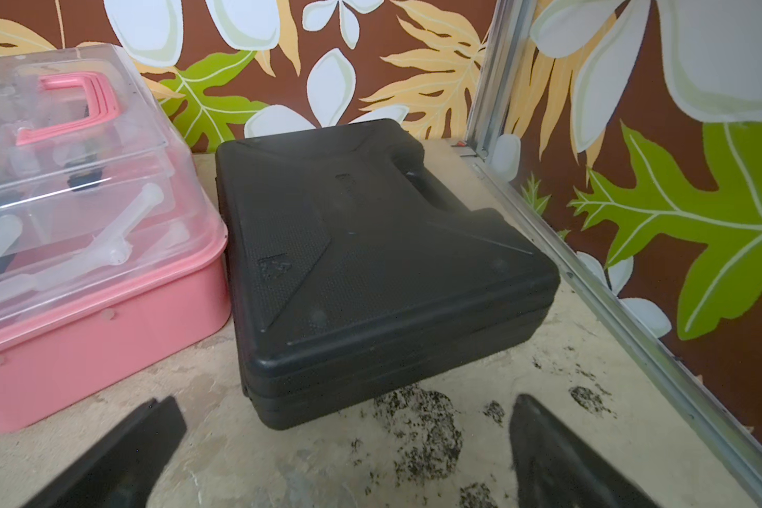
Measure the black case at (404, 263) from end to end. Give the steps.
Physical size ≈ 18.5 cm
Edges: (230, 289), (534, 245)
Apparent size = √((534 - 230)² + (289 - 245)²) = 307 px
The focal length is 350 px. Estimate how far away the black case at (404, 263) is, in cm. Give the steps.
Depth = focal length · physical size / apparent size = 350 · 18.5 / 307 = 21.1 cm
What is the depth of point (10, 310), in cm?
15.8
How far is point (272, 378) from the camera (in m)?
0.164
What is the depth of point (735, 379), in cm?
25.2
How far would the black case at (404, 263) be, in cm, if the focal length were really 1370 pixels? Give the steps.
Depth = focal length · physical size / apparent size = 1370 · 18.5 / 307 = 82.6 cm
